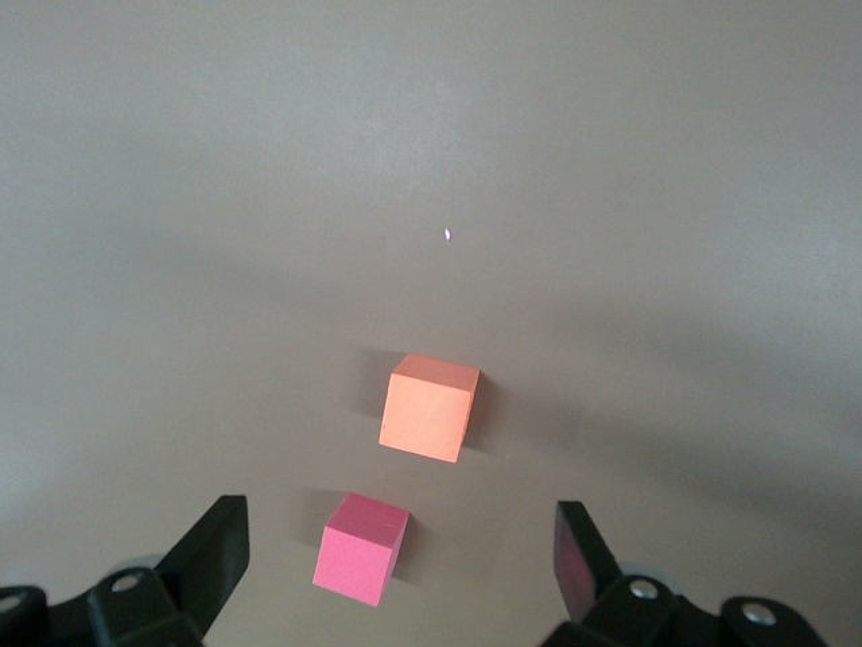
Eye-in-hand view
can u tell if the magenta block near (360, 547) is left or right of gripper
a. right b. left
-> b.
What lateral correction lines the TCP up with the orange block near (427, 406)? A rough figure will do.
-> 4 millimeters to the right
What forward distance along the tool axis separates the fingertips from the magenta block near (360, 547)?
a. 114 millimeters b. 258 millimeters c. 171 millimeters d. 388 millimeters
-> b.
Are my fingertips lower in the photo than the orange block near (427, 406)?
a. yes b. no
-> a.
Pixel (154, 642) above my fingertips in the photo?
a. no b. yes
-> a.
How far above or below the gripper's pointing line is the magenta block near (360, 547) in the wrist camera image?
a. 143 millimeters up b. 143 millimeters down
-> b.
